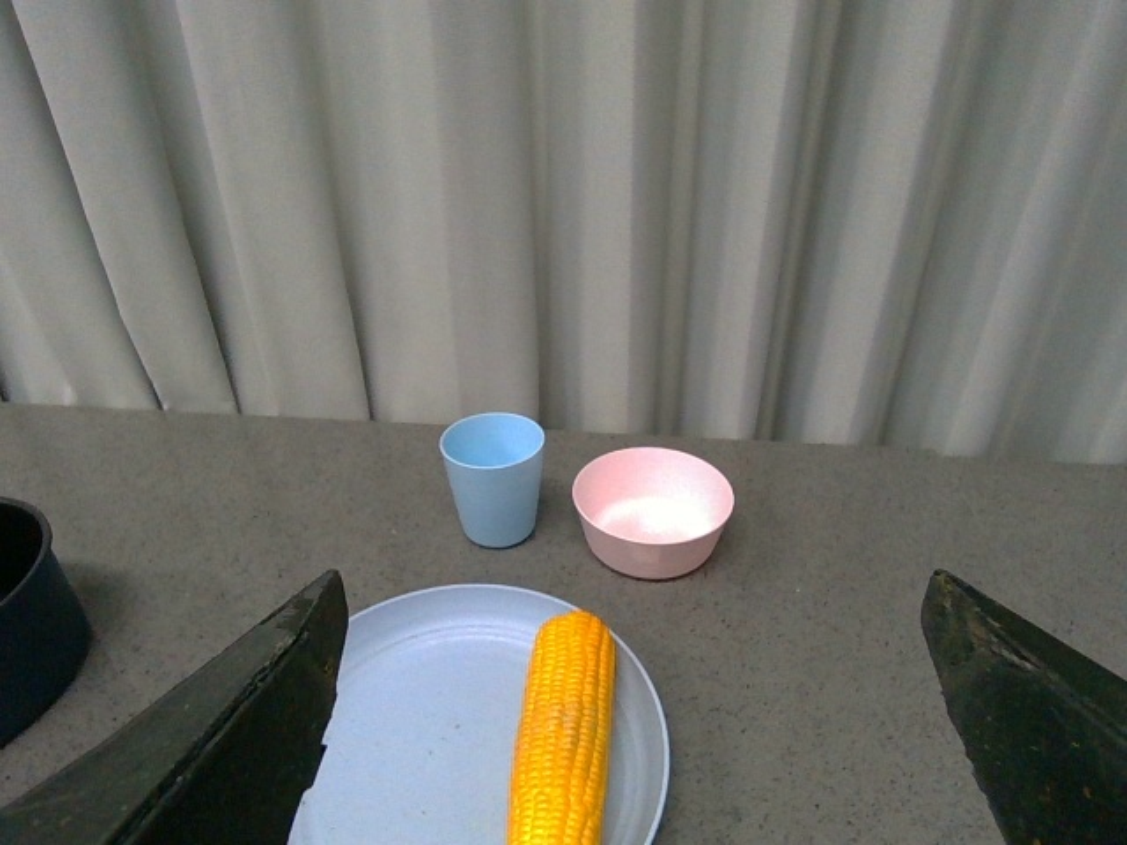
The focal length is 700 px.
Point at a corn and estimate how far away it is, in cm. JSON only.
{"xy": [560, 761], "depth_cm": 32.9}
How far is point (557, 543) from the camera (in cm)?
54.5
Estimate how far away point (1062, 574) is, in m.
0.507
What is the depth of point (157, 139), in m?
0.598
